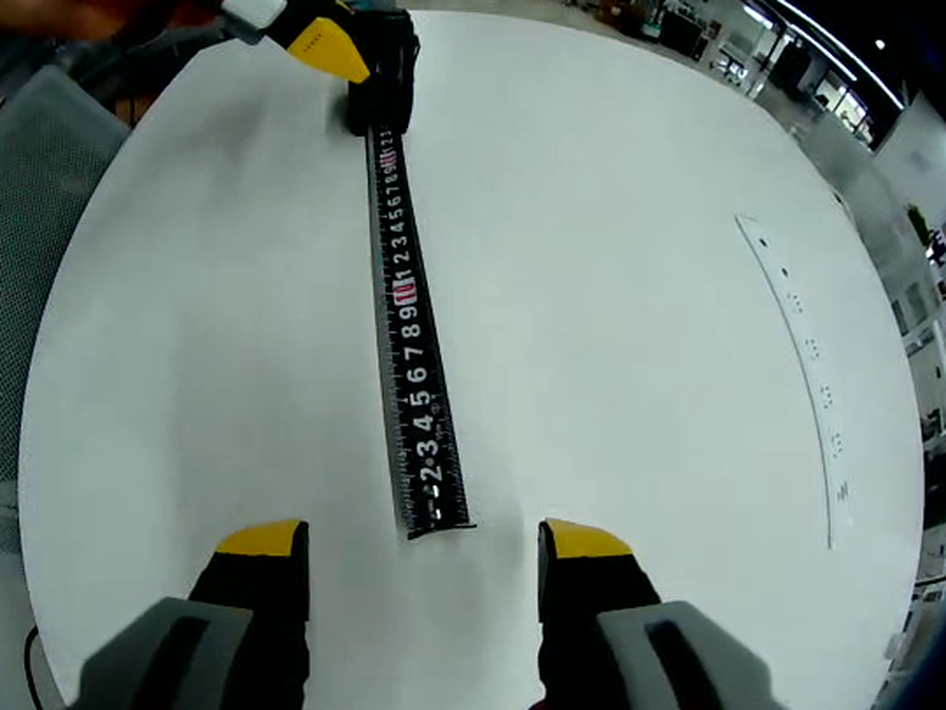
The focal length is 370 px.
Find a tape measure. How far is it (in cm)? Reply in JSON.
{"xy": [428, 486], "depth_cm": 13.1}
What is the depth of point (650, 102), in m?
0.306
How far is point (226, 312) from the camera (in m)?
0.169
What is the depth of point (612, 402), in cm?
16.3
